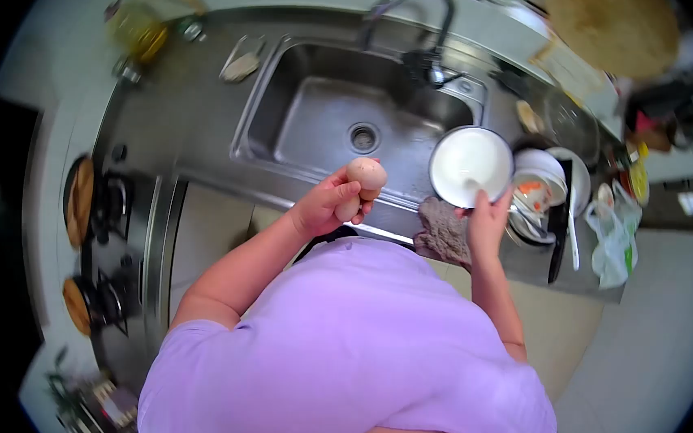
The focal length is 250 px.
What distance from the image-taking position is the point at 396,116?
766 mm

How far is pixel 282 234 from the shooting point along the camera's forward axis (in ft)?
1.117

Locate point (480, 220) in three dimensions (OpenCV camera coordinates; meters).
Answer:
(0.194, 0.007, 0.328)

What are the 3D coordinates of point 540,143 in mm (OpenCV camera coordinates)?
(461, -175, 445)

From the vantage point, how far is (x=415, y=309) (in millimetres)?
200

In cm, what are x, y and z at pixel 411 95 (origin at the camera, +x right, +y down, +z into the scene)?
(20.0, -38.2, 70.4)

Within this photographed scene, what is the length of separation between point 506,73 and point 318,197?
64.1 cm

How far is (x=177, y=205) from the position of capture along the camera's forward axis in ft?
2.137

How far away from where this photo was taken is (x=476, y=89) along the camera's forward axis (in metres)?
0.558

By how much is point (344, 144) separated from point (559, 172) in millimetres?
637

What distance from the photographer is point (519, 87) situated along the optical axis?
512 millimetres

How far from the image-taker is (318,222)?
34.4cm

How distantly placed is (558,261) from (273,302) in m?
0.584

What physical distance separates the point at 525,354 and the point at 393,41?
0.766 meters

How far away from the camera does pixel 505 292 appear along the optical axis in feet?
1.067

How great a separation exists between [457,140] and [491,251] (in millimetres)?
179

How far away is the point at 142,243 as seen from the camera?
24.24 inches
